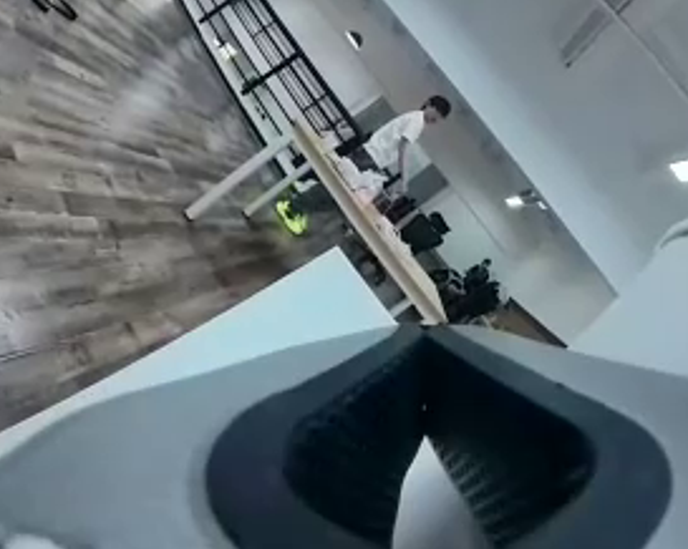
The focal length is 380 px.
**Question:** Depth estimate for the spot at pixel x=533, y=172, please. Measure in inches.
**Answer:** 137.5 in

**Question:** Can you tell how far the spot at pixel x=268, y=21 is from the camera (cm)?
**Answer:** 411.9 cm

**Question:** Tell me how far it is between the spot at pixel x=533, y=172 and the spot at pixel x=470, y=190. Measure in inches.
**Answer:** 70.3 in

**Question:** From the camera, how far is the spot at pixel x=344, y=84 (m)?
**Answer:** 4.997 m

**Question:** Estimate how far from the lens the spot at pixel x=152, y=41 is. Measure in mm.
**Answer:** 2502 mm

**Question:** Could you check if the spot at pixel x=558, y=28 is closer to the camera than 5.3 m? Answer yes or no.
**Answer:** yes

